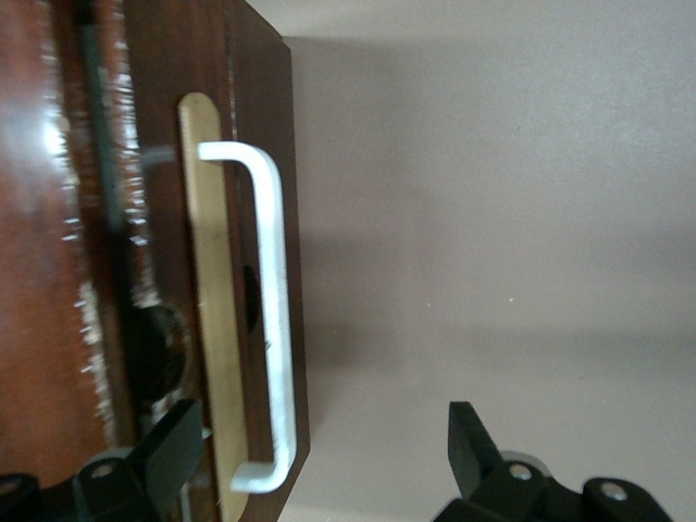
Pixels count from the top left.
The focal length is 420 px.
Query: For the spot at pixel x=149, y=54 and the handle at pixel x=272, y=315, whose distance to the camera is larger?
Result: The handle at pixel x=272, y=315
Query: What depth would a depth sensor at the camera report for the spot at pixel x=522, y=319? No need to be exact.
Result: 32cm
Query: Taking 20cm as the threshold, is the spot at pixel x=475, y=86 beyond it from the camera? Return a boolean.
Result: True
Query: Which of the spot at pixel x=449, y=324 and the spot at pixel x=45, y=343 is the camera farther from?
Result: The spot at pixel x=449, y=324
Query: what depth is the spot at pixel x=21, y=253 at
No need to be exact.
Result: 14cm
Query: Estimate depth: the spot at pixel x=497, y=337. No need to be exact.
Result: 32cm
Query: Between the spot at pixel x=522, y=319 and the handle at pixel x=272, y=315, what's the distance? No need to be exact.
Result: 21cm
